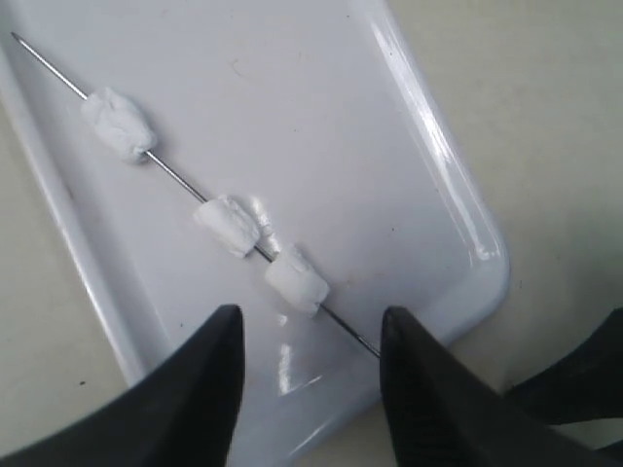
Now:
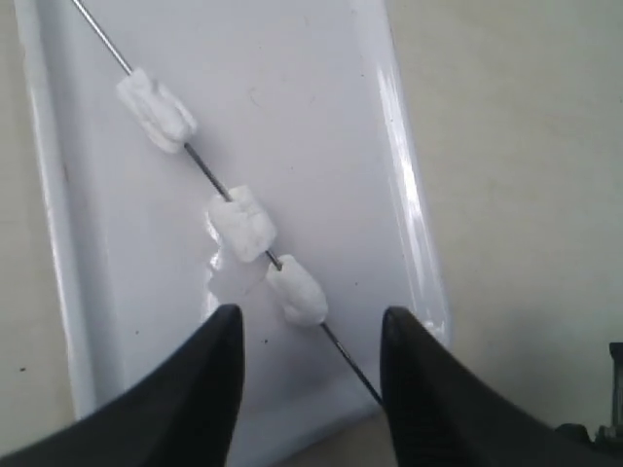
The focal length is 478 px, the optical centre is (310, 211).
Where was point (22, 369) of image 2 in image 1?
[82, 382]
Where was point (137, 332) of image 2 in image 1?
[180, 324]
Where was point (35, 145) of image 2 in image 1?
[33, 172]
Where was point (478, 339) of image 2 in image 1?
[540, 254]
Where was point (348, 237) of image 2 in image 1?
[371, 185]
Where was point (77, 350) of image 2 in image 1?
[125, 354]
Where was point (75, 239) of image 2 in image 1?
[96, 251]
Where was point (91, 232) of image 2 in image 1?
[111, 241]
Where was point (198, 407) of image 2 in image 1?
on the gripper
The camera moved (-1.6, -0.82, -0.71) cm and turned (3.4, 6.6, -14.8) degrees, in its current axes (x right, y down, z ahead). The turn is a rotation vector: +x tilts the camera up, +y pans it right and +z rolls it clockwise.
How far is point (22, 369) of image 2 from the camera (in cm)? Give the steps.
Same point in image 1: (82, 382)
Lens distortion: small
Without the rotation = (82, 382) rotated by (-3.4, -6.6, 14.8) degrees = (-40, 350)
Disparity in x = -40 - 22 = -62 px
Pixels from centre = -40 - 310 = -350 px
Depth = (focal length × move right - pixels from centre × move ahead) / disparity = (478 × (-1.6) - (-350) × (-0.71)) / (-62) = (-764.8 - 248.5) / (-62) = -1013.3 / (-62) = 16.3 cm
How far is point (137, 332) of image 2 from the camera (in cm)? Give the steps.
Same point in image 1: (180, 324)
Lens distortion: small
Without the rotation = (180, 324) rotated by (-3.4, -6.6, 14.8) degrees = (87, 313)
Disparity in x = 87 - 137 = -50 px
Pixels from centre = 87 - 310 = -223 px
Depth = (focal length × move right - pixels from centre × move ahead) / disparity = (478 × (-1.6) - (-223) × (-0.71)) / (-50) = (-764.8 - 158.33) / (-50) = -923.13 / (-50) = 18.5 cm
